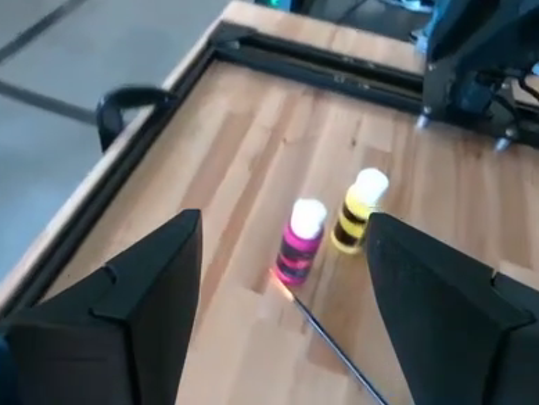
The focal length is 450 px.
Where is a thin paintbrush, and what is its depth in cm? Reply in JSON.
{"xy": [336, 346], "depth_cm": 39.1}
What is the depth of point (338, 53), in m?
0.681
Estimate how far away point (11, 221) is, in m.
1.445
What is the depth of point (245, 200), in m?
0.497
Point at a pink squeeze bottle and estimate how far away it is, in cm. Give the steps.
Pixel: (302, 242)
Edge pixels: (282, 236), (318, 248)
Span in the image = √((318 - 282)² + (248 - 236)²) = 38 px
Real span ≈ 3.2 cm
Depth = focal length · real span / span in the image = 450 · 3.2 / 38 = 37.9 cm
